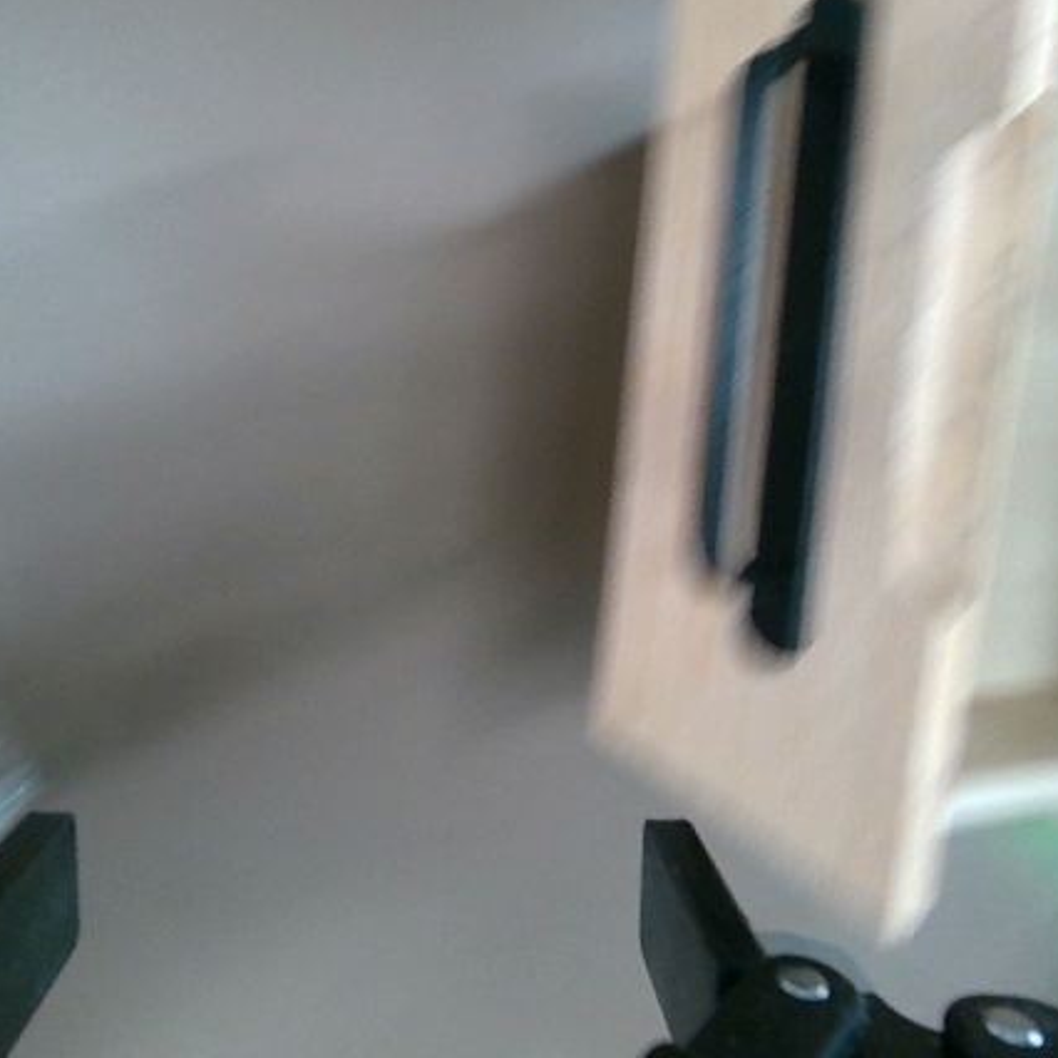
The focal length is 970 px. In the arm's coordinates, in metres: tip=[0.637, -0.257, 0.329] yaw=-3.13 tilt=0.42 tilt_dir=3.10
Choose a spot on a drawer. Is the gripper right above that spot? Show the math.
Drawer: pixel (910, 567)
Spot straight below the gripper: (122, 480)
Error right in the picture ≈ 0.168 m
Error up in the picture ≈ 0.008 m, ignoring height (the point only appears below the landing spot because of the viewpoint)
Picture right, in the arm's axes = (cos(yaw), sin(yaw)) = (cos(-3.13), sin(-3.13)) = (-1.000, -0.012)
Picture up, in the arm's axes = (-sin(yaw), cos(yaw)) = (0.012, -1.000)
Move = error right · picture right + error up · picture up = 0.168 · (-1.000, -0.012) + 0.008 · (0.012, -1.000) = (-0.168, -0.010) m
New position = tip + move = (0.637, -0.257) + (-0.168, -0.010) = (0.469, -0.267) m
Length of the move = √((-0.168)² + (-0.010)²) = 0.168 m
Lined up (within 0.02 m)? 0.168 ≥ 0.02, so no
